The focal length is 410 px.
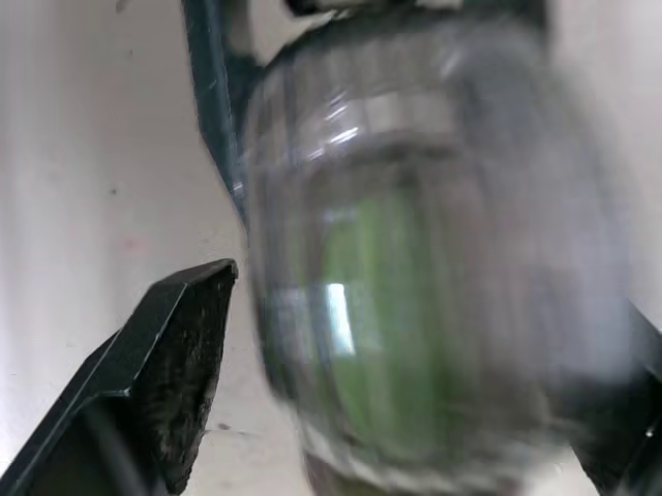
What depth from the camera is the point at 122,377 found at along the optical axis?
0.192ft

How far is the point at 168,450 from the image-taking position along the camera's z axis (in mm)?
66

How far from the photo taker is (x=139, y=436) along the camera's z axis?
6.1 centimetres

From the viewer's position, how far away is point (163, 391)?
0.210 feet

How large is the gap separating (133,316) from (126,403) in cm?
1.5

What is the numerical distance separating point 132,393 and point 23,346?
0.14 metres

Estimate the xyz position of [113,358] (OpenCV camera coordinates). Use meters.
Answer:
(-0.034, 0.017, 0.061)

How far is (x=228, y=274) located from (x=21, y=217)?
12.3 cm

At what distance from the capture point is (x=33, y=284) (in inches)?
6.20

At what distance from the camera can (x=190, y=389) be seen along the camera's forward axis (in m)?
0.07

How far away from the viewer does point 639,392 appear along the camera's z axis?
0.06 metres

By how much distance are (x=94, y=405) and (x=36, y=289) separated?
5.14 inches

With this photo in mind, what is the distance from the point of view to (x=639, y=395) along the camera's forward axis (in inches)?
2.44

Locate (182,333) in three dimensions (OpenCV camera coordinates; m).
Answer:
(-0.026, 0.015, 0.070)

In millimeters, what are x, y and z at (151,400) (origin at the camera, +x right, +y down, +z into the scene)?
(-28, 23, 61)

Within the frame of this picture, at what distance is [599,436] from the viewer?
0.07 meters
